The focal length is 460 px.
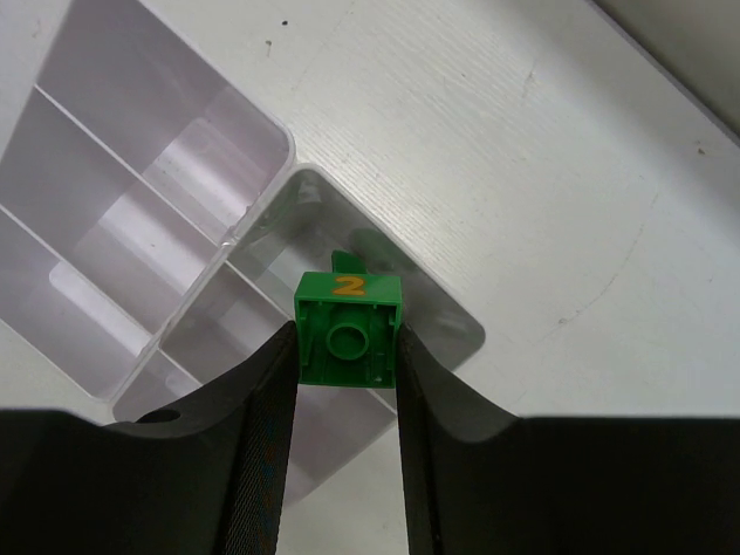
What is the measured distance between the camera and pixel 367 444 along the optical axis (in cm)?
18.9

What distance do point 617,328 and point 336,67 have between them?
10.13 inches

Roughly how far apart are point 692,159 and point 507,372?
0.198 metres

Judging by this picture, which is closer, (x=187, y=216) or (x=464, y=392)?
(x=464, y=392)

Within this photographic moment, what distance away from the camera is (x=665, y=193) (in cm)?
31.7

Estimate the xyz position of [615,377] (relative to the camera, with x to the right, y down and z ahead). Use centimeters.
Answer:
(16.9, 6.9, 31.3)

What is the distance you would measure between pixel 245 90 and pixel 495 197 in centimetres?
17.6

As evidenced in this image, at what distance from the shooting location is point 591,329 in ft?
1.023

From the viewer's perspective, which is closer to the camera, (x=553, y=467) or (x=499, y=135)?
(x=553, y=467)

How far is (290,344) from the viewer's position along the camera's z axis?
0.416 feet

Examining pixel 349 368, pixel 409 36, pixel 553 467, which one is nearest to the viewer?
pixel 553 467

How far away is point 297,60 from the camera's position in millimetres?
293

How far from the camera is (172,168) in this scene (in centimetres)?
28.2

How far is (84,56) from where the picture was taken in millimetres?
179

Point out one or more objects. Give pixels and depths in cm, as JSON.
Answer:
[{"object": "green lego", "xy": [349, 330], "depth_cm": 14.6}, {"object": "white containers", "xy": [257, 218], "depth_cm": 16.9}]

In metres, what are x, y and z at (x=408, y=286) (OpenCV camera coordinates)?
(0.016, 0.004, 0.197)

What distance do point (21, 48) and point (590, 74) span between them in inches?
14.30

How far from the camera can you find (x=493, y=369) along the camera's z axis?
305 mm
